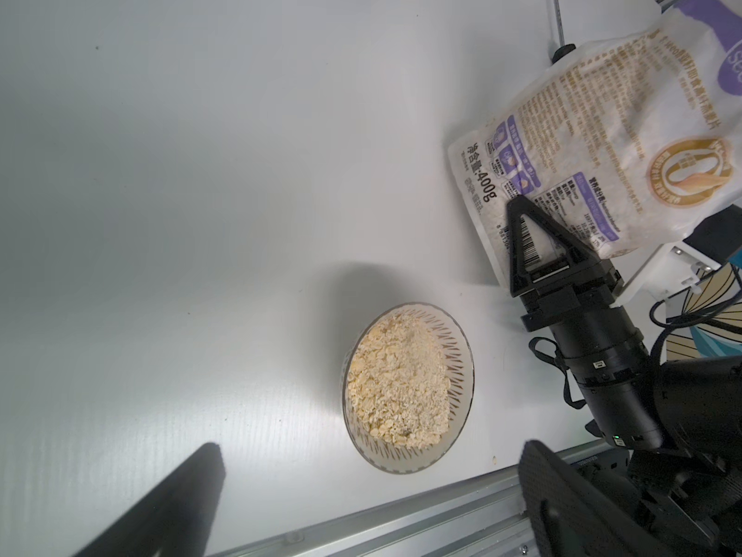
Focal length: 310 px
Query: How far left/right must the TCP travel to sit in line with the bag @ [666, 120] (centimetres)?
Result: right 19.6
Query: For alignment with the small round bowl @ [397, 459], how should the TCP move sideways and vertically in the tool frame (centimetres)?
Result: right 2.0; down 12.4
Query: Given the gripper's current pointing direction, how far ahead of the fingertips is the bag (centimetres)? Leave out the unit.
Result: 16.4
